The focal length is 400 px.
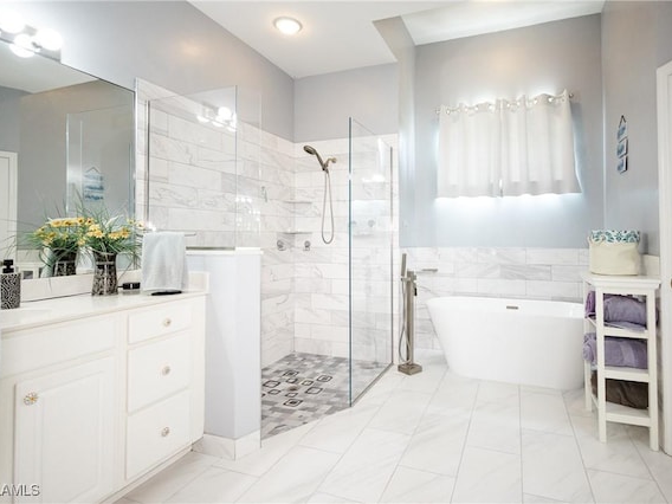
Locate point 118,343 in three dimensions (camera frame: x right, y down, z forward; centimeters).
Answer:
(-88, 37, 161)

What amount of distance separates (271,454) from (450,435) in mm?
1029

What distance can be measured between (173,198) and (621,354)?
2790 millimetres

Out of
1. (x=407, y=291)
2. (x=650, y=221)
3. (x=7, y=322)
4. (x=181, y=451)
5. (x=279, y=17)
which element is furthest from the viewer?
(x=407, y=291)

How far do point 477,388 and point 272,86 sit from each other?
3176 millimetres

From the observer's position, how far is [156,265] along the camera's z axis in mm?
1955

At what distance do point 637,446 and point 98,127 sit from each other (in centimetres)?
339

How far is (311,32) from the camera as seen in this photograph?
3.17 meters

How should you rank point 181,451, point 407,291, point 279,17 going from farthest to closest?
1. point 407,291
2. point 279,17
3. point 181,451

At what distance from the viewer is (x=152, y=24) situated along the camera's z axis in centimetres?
242

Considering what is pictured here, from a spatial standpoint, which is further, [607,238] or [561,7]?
[561,7]

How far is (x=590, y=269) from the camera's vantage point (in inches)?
99.7

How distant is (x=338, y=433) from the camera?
234 cm

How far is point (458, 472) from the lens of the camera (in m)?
1.95

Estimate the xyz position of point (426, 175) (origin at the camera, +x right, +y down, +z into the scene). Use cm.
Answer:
(96, -81, 421)

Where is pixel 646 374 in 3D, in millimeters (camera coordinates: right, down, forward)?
(1721, 678, 2196)

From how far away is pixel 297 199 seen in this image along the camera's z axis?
3.99m

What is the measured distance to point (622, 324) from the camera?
227 centimetres

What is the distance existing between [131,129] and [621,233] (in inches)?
116

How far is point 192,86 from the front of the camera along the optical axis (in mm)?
2734

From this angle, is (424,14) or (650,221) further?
(424,14)

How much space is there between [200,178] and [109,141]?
20.0 inches
